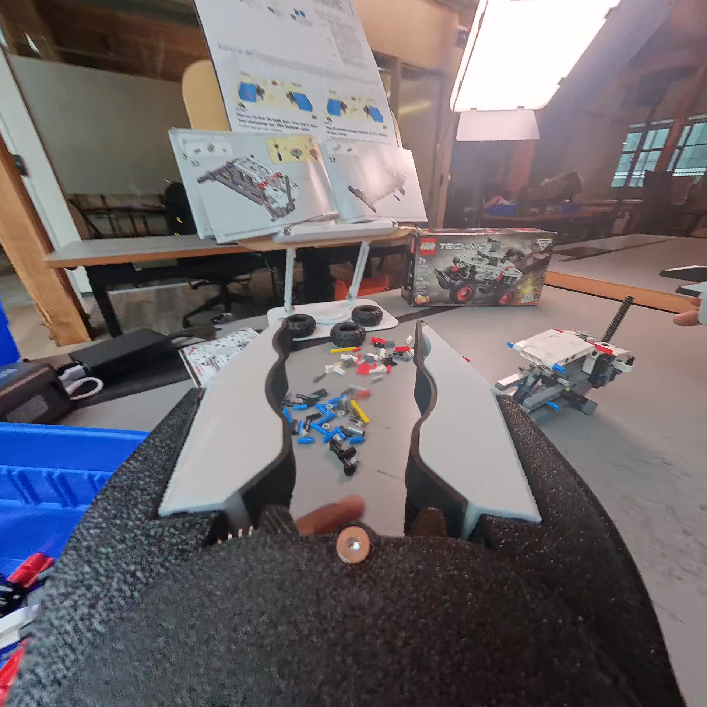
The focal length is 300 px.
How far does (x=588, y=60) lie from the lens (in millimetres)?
528

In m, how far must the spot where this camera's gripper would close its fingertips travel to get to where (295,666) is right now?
0.127

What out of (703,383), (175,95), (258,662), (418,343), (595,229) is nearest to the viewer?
(258,662)

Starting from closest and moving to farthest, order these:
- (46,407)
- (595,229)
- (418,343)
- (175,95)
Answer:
1. (418,343)
2. (46,407)
3. (175,95)
4. (595,229)

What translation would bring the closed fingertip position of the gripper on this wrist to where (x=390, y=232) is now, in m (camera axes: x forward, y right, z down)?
(0.353, 0.064, -0.192)

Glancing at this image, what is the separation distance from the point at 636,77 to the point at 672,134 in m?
0.860

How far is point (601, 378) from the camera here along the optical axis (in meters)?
0.289

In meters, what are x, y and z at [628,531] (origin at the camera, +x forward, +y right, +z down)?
(0.206, 0.191, 0.124)

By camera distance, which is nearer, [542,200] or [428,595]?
[428,595]

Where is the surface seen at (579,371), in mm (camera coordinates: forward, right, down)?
(298, 226, 18)

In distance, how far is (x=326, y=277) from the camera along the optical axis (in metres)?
2.271

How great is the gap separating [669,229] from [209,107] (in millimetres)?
3868

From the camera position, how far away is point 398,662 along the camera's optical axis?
40mm

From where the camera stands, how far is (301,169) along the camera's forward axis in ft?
1.358

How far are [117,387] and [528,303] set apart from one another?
712 mm

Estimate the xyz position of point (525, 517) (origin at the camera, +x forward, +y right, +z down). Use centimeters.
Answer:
(6.0, 3.5, 3.3)

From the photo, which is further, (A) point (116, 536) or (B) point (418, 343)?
(B) point (418, 343)

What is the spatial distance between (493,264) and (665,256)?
0.772m

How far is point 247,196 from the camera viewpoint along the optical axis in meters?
0.385

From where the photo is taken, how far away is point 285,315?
56.8cm

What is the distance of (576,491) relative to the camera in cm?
6.4

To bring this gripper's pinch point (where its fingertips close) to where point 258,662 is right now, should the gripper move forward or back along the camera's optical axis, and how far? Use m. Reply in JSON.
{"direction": "back", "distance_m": 0.113}

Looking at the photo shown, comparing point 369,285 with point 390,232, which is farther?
point 369,285

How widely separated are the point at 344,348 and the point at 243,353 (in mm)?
338

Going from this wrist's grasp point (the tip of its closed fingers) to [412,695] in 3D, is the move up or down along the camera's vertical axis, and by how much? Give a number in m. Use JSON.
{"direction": "down", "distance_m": 0.057}

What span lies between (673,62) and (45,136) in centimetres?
698.3

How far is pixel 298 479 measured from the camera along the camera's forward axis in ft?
0.806
